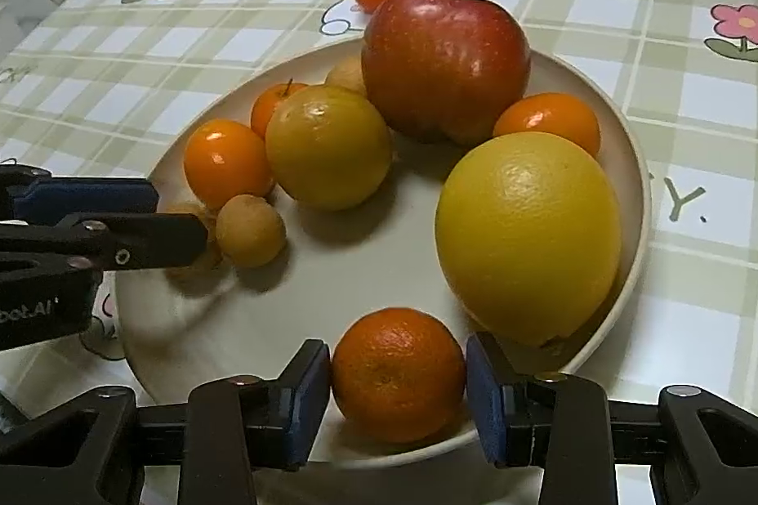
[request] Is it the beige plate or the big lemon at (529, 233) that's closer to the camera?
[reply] The big lemon sits closer.
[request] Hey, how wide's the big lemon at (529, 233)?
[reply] Somewhere near 52 millimetres.
